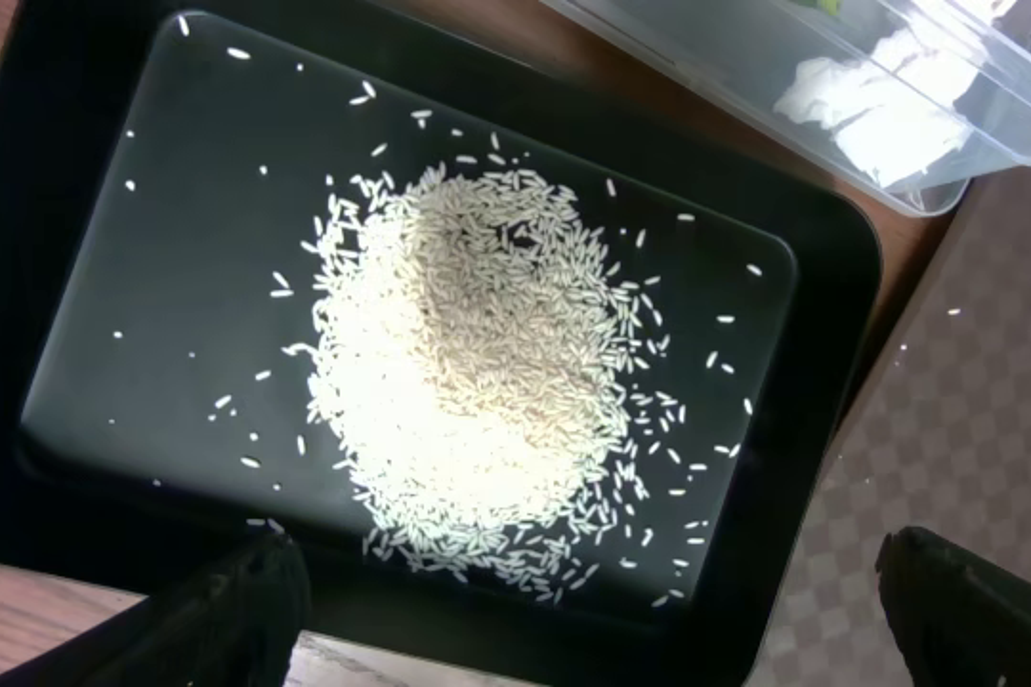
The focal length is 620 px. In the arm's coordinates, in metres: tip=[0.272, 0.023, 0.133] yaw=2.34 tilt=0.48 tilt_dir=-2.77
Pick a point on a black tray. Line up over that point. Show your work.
Black tray: at (77, 521)
Where the gripper would land: (510, 428)
Gap right in the image ≈ -0.142 m
Gap up in the image ≈ -0.028 m
Image right, in the arm's axes = (cos(yaw), sin(yaw)) = (cos(2.34), sin(2.34)) = (-0.696, 0.718)
Image up, in the arm's axes = (-sin(yaw), cos(yaw)) = (-0.718, -0.696)
Move = gap right * image right + gap up * image up = -0.142 * (-0.696, 0.718) + (-0.028) * (-0.718, -0.696) = (0.119, -0.082) m
New position = tip + move = (0.272, 0.023) + (0.119, -0.082) = (0.391, -0.059) m
Length of the move = sqrt(0.119^2 + (-0.082)^2) = 0.145 m
Already lined up (within 0.02 m)? 0.145 >= 0.02, so no
